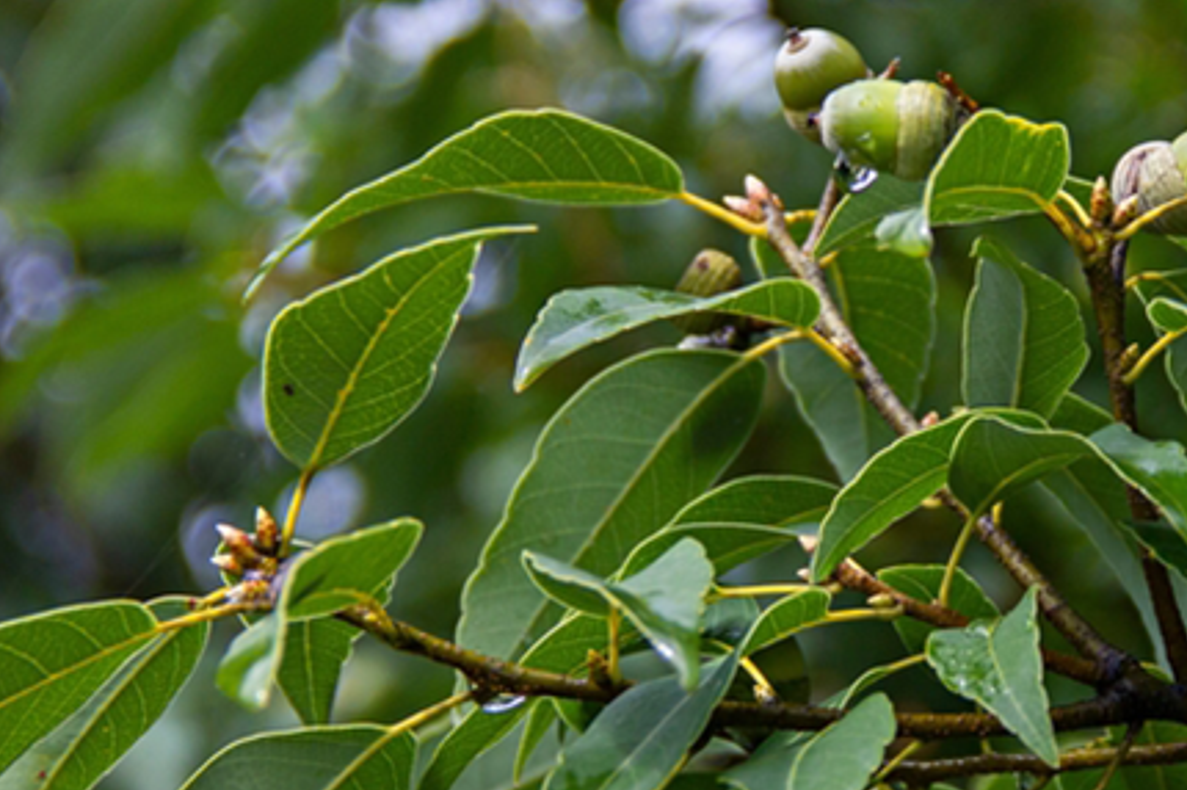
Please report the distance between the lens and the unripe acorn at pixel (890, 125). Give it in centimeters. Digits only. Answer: 37.2
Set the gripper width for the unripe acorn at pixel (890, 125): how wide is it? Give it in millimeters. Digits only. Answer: 12
